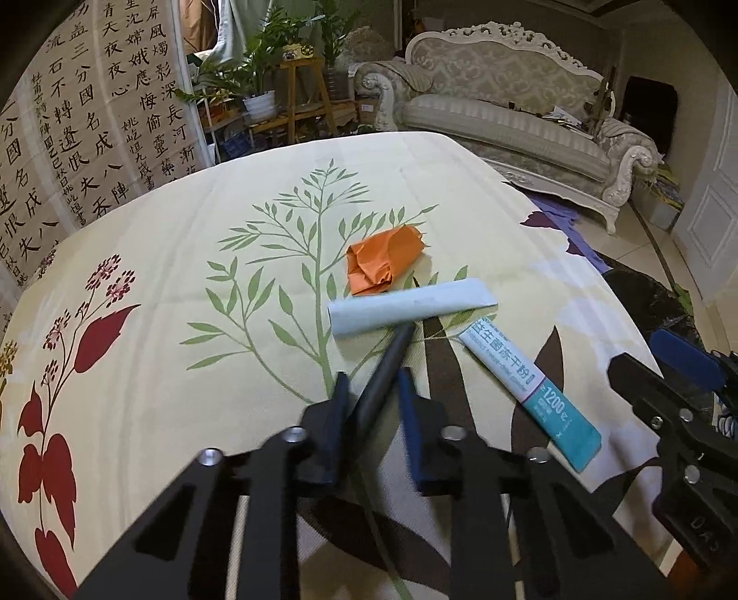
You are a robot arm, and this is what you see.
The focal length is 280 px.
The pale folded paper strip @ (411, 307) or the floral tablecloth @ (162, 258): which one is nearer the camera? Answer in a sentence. For the pale folded paper strip @ (411, 307) versus the floral tablecloth @ (162, 258), closer to the camera is the pale folded paper strip.
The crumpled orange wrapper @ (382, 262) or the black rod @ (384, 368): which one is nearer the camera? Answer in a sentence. For the crumpled orange wrapper @ (382, 262) versus the black rod @ (384, 368), closer to the camera is the black rod.
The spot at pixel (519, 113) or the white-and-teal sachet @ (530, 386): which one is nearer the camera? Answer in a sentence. For the spot at pixel (519, 113) versus the white-and-teal sachet @ (530, 386), closer to the camera is the white-and-teal sachet @ (530, 386).
